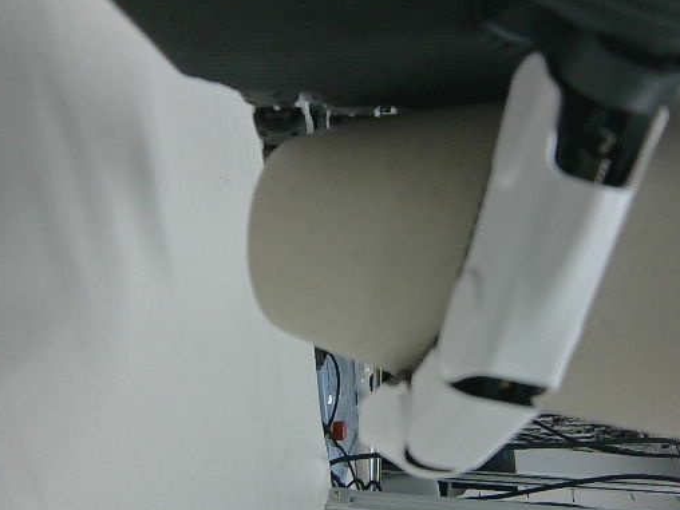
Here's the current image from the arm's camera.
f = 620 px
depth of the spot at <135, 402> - 29.6 cm.
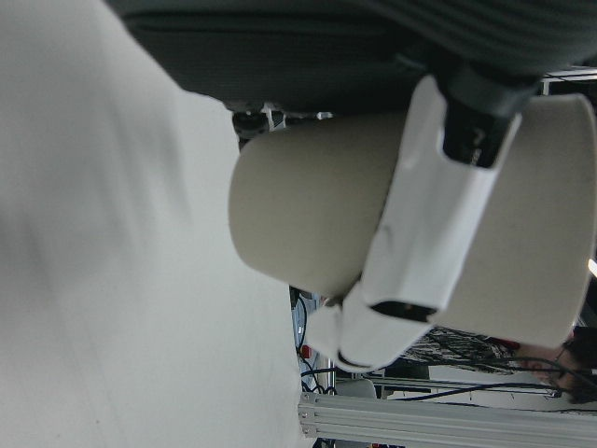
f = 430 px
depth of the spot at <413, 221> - 7.8 cm.
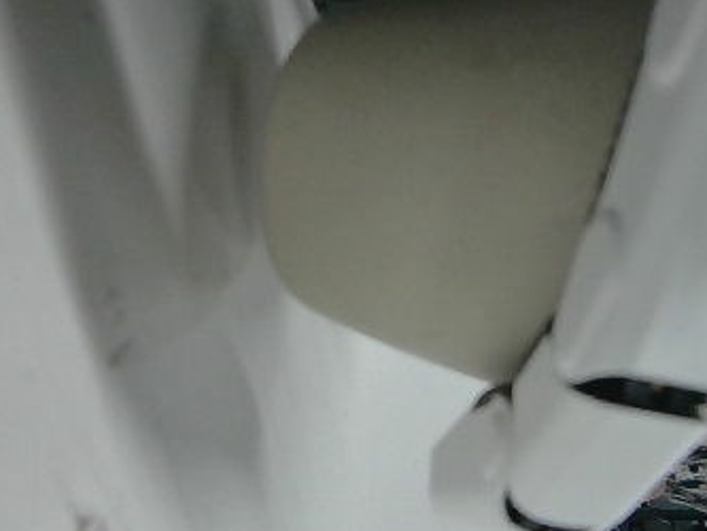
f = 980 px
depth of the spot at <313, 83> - 12.1 cm.
